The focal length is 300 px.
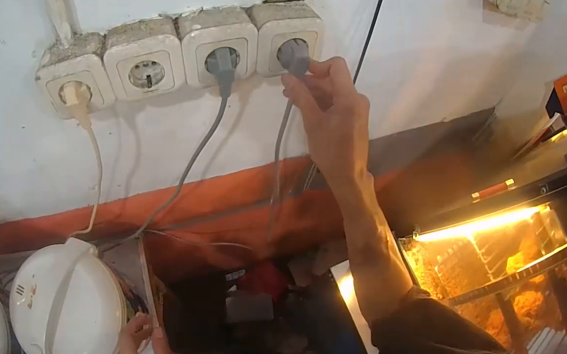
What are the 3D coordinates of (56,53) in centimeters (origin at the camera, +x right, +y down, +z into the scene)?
(-22.8, -12.4, 22.4)

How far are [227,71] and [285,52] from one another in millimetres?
70

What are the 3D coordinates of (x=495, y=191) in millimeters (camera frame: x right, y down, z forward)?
(379, 33, 440)

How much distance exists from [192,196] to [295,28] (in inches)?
17.76

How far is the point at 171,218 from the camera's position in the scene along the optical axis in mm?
700

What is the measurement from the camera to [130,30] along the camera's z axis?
0.252 meters

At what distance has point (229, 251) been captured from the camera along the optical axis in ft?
3.721

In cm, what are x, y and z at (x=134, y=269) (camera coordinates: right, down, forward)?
(-35.8, 23.6, 65.1)

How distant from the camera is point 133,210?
590mm

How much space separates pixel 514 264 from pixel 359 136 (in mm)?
379

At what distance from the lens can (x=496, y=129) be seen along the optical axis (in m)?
0.854

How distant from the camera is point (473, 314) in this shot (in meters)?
0.496

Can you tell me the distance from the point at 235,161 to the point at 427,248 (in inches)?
17.98

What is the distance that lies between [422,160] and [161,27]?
0.925 meters

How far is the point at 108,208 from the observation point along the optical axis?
560 millimetres

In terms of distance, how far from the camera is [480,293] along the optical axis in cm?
55.4

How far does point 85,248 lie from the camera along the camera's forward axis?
1.459 ft
